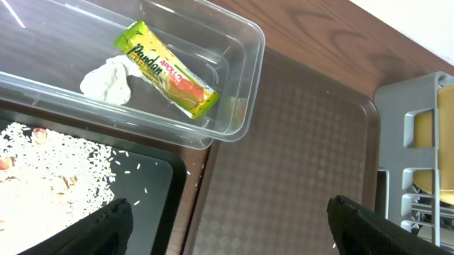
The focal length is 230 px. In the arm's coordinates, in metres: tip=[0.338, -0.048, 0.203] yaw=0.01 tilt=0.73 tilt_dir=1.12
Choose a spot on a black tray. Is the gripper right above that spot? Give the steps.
Black tray: pixel (153, 191)
Where the gripper would land: (164, 182)
Error right in the picture ≈ -0.012 m
Error up in the picture ≈ -0.011 m
Picture right, in the arm's axes = (cos(yaw), sin(yaw)) = (cos(0.01), sin(0.01)) = (1.000, 0.010)
Picture up, in the arm's axes = (-sin(yaw), cos(yaw)) = (-0.010, 1.000)
Move = error right × picture right + error up × picture up = -0.012 × (1.000, 0.010) + (-0.011) × (-0.010, 1.000) = (-0.012, -0.011) m
Goal = tip + move = (0.338, -0.048) + (-0.012, -0.011) = (0.326, -0.059) m
Distance to move = √((-0.012)² + (-0.011)²) = 0.016 m
Lined up (within 0.02 m)? 0.016 < 0.02, so yes
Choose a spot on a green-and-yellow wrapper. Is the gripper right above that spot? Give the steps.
Green-and-yellow wrapper: pixel (167, 69)
Where the gripper would land: (164, 182)
Error right in the picture ≈ -0.009 m
Error up in the picture ≈ 0.139 m
Picture right, in the arm's axes = (cos(yaw), sin(yaw)) = (cos(0.01), sin(0.01)) = (1.000, 0.010)
Picture up, in the arm's axes = (-sin(yaw), cos(yaw)) = (-0.010, 1.000)
Move = error right × picture right + error up × picture up = -0.009 × (1.000, 0.010) + 0.139 × (-0.010, 1.000) = (-0.010, 0.139) m
Goal = tip + move = (0.338, -0.048) + (-0.010, 0.139) = (0.328, 0.091) m
Distance to move = √((-0.010)² + 0.139²) = 0.139 m
Lined up (within 0.02 m)? 0.139 ≥ 0.02, so no
